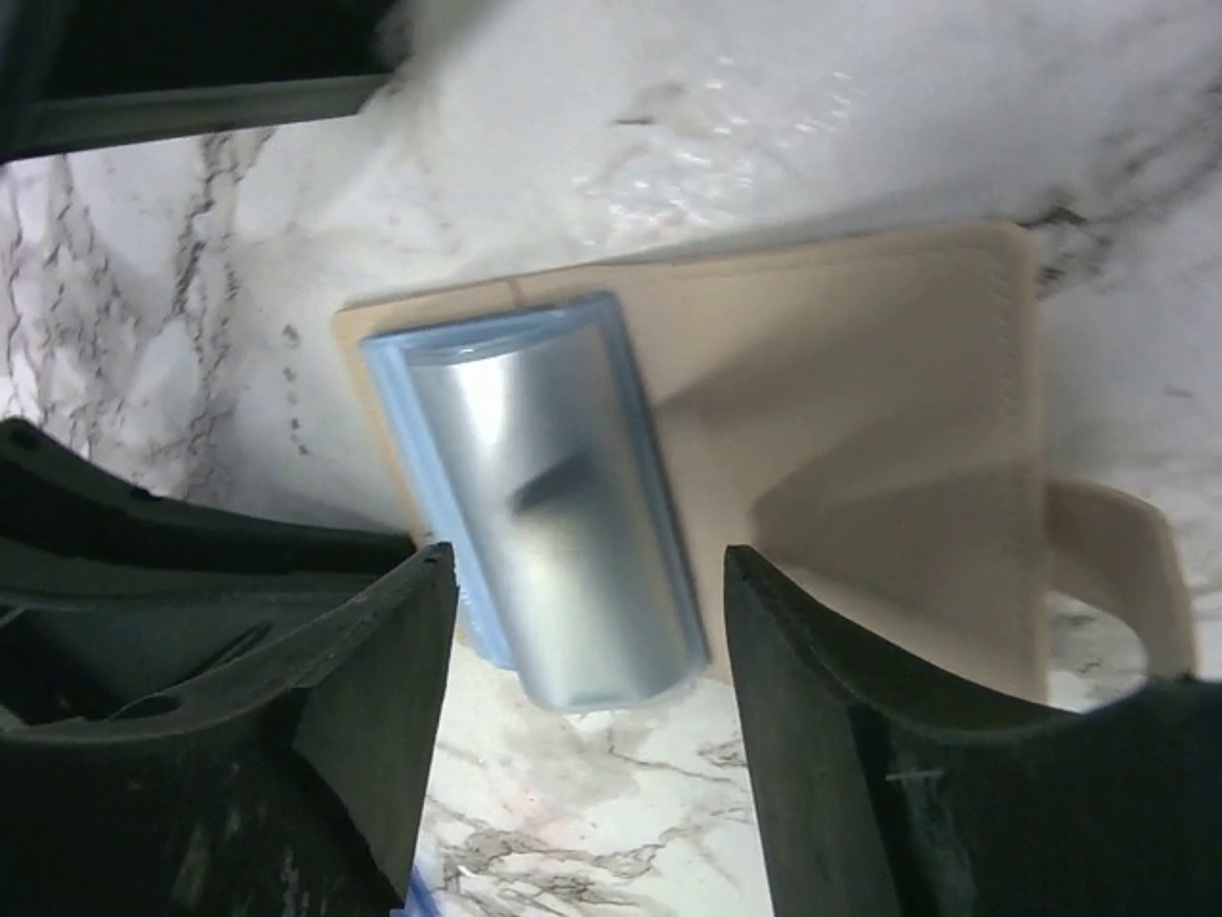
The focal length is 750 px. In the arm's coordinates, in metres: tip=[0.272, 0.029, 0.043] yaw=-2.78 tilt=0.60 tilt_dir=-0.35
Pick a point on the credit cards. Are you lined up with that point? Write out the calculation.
Credit cards: at (556, 499)
Spot straight below the gripper: (632, 513)
Gap right in the picture ≈ -0.014 m
Gap up in the picture ≈ 0.004 m
Picture right, in the arm's axes = (cos(yaw), sin(yaw)) = (cos(-2.78), sin(-2.78)) = (-0.935, -0.354)
Picture up, in the arm's axes = (-sin(yaw), cos(yaw)) = (0.354, -0.935)
Move = gap right × picture right + gap up × picture up = -0.014 × (-0.935, -0.354) + 0.004 × (0.354, -0.935) = (0.015, 0.001) m
Target = tip + move = (0.272, 0.029) + (0.015, 0.001) = (0.287, 0.030) m
Length of the move = √(0.015² + 0.001²) = 0.015 m
Lined up (within 0.02 m)? 0.015 < 0.02, so yes
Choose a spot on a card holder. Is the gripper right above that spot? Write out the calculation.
Card holder: at (860, 440)
Spot straight below the gripper: (632, 513)
Gap right in the picture ≈ 0.044 m
Gap up in the picture ≈ 0.023 m
Picture right, in the arm's axes = (cos(yaw), sin(yaw)) = (cos(-2.78), sin(-2.78)) = (-0.935, -0.354)
Picture up, in the arm's axes = (-sin(yaw), cos(yaw)) = (0.354, -0.935)
Move = gap right × picture right + gap up × picture up = 0.044 × (-0.935, -0.354) + 0.023 × (0.354, -0.935) = (-0.033, -0.037) m
Target = tip + move = (0.272, 0.029) + (-0.033, -0.037) = (0.239, -0.008) m
Length of the move = √((-0.033)² + (-0.037)²) = 0.050 m
Lined up (within 0.02 m)? 0.050 ≥ 0.02, so no
